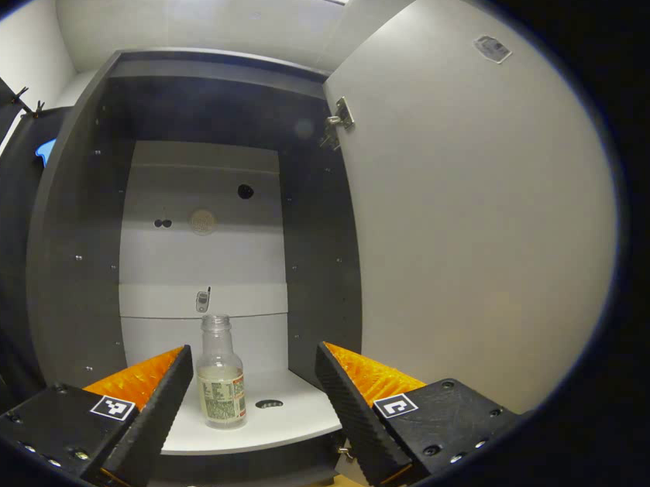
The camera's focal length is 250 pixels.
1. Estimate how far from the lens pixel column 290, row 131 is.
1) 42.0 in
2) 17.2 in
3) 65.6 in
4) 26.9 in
2
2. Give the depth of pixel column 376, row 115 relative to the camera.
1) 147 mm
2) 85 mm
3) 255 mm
3
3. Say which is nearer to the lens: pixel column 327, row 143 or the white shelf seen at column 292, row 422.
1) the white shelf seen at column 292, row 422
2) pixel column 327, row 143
1
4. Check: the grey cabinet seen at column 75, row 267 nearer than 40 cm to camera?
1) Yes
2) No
1
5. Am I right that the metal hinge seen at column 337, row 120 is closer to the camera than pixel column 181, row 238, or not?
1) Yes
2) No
1
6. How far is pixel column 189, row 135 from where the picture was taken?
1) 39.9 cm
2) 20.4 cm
1
